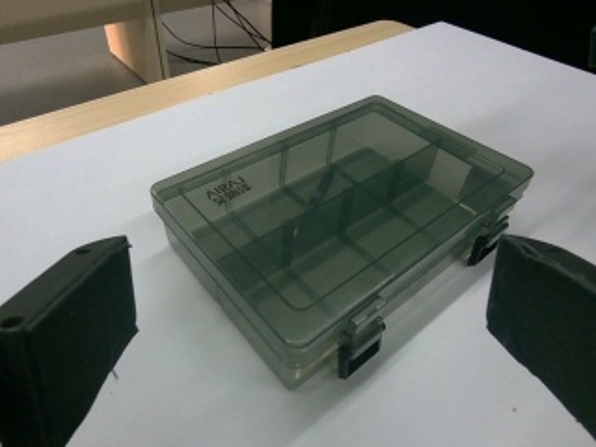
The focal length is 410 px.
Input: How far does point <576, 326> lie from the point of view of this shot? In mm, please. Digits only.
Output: 71
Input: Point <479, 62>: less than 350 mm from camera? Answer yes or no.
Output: no
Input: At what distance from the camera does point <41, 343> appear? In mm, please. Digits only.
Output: 61
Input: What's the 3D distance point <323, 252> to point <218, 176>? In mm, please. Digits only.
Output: 84
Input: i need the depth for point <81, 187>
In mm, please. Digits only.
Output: 293
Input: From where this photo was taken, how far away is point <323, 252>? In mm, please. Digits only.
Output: 264
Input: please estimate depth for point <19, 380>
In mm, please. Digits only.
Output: 59
